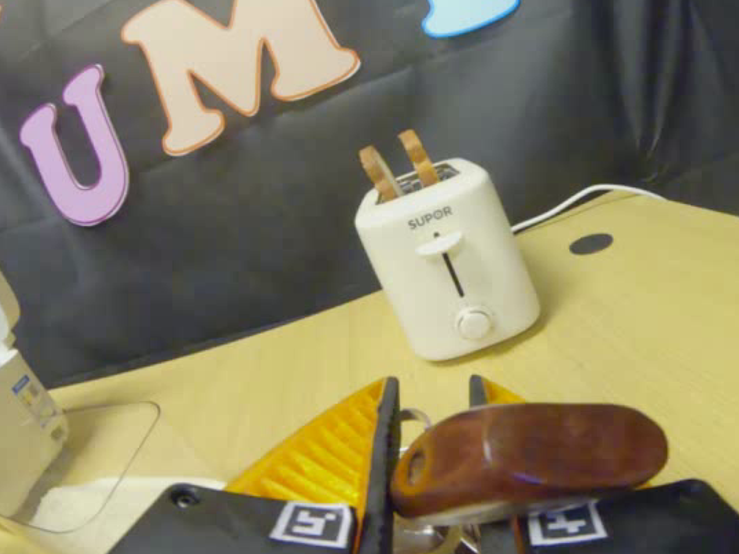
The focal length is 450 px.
Can you estimate how far pixel 138,0 is from pixel 732,308? I need it in metres. Round it.
roughly 0.98 metres
Guess how far pixel 506,174 is from the lens. I need it in metres. Round it.
Somewhere near 0.63 metres.
Now determine: pixel 694,364 or pixel 142,345, which is farther from the camera?
Pixel 142,345 lies farther out.
How far away does pixel 163,316 sit from the point where this was shot? I need it in metres. Round it.
0.80 metres from the camera.
How far away does pixel 714,467 sit from the point where this was shot? I need it in metres. Round it.
About 0.16 metres.
